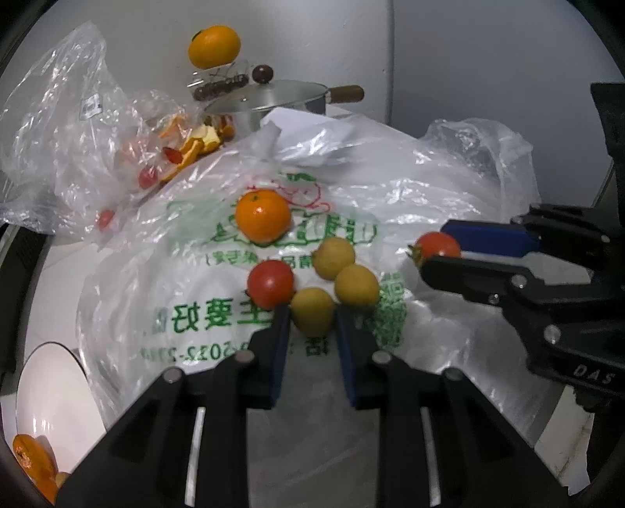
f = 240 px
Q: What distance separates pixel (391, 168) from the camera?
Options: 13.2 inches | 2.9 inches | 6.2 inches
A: 6.2 inches
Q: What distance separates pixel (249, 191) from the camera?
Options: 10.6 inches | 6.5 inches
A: 6.5 inches
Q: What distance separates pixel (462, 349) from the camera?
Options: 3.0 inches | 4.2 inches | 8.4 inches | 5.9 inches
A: 4.2 inches
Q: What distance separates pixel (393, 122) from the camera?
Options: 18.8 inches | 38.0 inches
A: 18.8 inches
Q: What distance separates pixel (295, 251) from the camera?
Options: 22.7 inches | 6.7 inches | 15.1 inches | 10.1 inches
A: 6.7 inches
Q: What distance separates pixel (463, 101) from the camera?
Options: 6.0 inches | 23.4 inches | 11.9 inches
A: 11.9 inches
